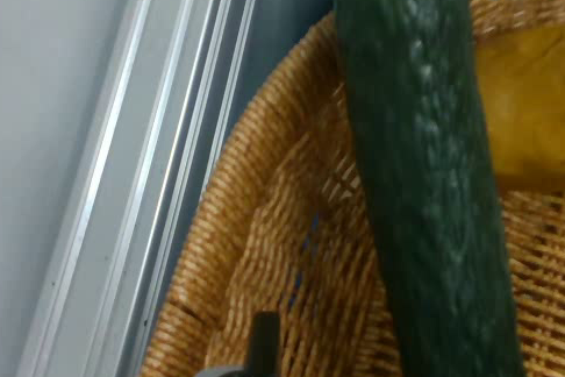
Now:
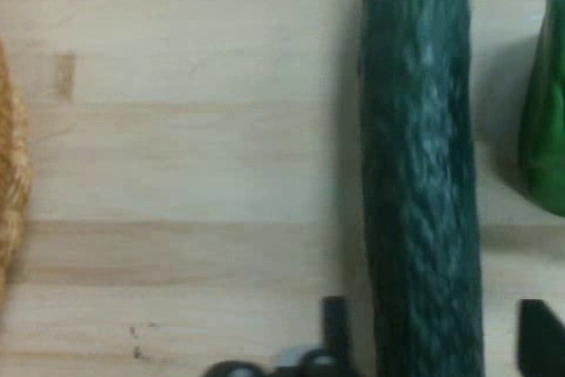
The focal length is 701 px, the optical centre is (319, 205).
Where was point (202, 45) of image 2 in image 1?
out of view
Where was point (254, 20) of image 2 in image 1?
out of view
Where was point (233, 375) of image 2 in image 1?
on the gripper
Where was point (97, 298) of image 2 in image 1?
out of view
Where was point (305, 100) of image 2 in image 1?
out of view
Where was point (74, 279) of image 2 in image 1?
out of view
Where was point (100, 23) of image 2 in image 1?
out of view
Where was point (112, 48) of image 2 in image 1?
out of view
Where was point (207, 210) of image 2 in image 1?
out of view
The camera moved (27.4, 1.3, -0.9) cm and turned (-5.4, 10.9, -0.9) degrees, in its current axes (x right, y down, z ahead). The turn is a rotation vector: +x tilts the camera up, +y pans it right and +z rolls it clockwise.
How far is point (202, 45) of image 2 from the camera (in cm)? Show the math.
In image 1: out of view, so can't triangulate
Depth by eye ≈ 27.8 cm
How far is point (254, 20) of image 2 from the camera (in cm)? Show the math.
In image 1: out of view, so can't triangulate
Depth by eye ≈ 27.9 cm
